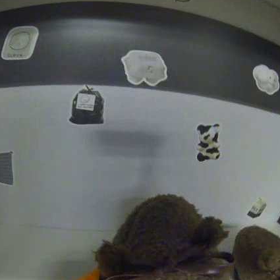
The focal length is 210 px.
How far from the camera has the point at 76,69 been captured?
0.649 ft

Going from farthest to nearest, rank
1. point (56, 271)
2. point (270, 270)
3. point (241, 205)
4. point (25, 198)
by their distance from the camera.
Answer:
point (241, 205) → point (25, 198) → point (56, 271) → point (270, 270)

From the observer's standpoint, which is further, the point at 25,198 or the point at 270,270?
the point at 25,198

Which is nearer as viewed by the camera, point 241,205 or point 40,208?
point 40,208

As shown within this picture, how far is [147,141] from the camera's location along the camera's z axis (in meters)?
0.230

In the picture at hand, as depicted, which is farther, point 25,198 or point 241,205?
point 241,205

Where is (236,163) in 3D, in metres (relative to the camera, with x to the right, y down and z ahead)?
(0.129, 0.030, 0.261)

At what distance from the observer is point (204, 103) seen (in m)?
0.232

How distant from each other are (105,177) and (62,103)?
104 mm

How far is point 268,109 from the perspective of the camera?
0.823 ft

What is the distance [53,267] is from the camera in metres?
0.165

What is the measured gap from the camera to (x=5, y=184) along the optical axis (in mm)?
209

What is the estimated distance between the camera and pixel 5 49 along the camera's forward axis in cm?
17.5

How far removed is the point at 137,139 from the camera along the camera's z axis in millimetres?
228

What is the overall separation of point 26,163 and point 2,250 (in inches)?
4.82

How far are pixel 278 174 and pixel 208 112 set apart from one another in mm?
176

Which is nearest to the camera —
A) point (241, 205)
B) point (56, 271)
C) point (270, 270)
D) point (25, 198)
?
point (270, 270)

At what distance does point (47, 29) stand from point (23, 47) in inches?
1.30

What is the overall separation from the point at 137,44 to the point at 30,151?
17.4cm

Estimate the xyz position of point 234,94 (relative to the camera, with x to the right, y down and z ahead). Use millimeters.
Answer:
(115, -67, 236)

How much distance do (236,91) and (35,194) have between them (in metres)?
0.281

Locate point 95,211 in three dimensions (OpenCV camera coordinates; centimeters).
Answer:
(-5.3, 9.8, 23.9)

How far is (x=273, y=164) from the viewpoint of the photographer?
0.906 feet
